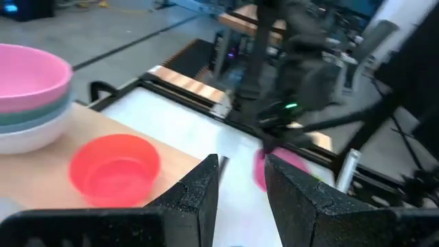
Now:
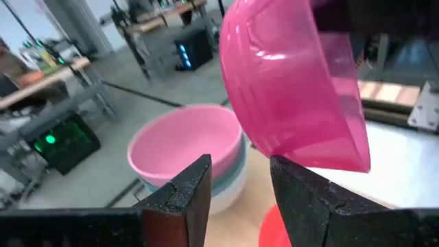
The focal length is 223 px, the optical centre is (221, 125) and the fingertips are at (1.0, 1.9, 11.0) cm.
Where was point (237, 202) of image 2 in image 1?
[53, 144]
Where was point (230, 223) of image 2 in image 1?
[42, 162]
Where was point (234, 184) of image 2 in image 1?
[48, 125]
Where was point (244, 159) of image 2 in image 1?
[66, 105]
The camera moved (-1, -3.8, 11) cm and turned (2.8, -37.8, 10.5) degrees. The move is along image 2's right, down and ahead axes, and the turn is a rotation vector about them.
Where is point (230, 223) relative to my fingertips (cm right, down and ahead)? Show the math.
Same point in image 1: (42, 162)
Lens distortion: small
Without the rotation = (42, 162) rotated by (-2.8, 37.8, -10.5) degrees = (224, 178)
Disparity in y = 178 − 223 = -45 px
Pixels from centre = 178 − 125 = 53 px
Depth = (focal length × move down − pixels from centre × move ahead) ÷ disparity = (223 × (-3.8) − 53 × 11) ÷ (-45) = (-847.4 − 583) ÷ (-45) = -1430.4 ÷ (-45) = 31.8 cm
Right of the camera = (x − centre x) × depth ÷ focal length = (230 − 221) × 31.8 ÷ 223 = 1.3 cm
Down from the camera = (y − centre y) × depth ÷ focal length = (223 − 125) × 31.8 ÷ 223 = 14.0 cm
Offset = (right, down, depth) − fingertips = (1.3, 14.0, 31.8) − (1.0, 1.9, 11.0) = (0.3, 12.1, 20.8) cm
Is that point where the fingertips would close? no
